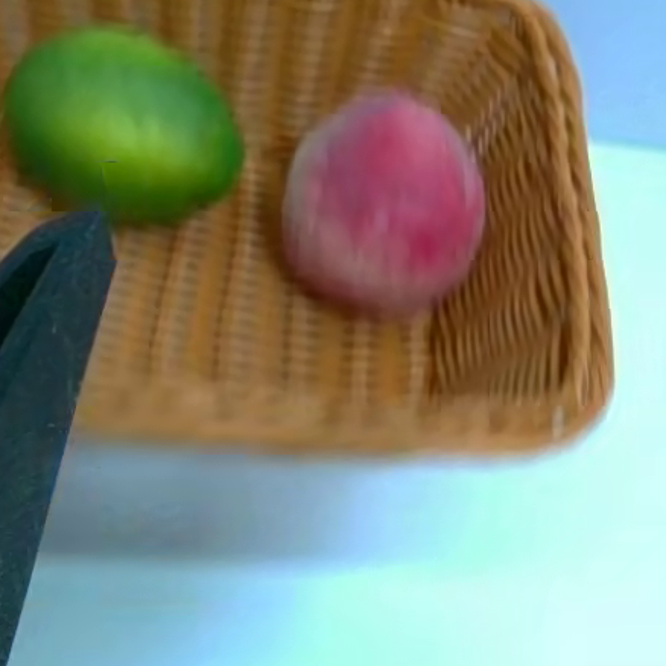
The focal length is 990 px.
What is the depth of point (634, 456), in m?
0.375
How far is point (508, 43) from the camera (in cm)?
37.2
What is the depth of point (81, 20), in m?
0.365
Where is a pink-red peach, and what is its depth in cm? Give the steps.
Location: (382, 183)
Edges: (351, 306), (419, 101)
Span in pixels = √((419 - 351)² + (306 - 101)²) = 216 px
Actual span ≈ 7.2 cm
Depth = focal length × actual span / span in pixels = 990 × 7.2 / 216 = 33.0 cm
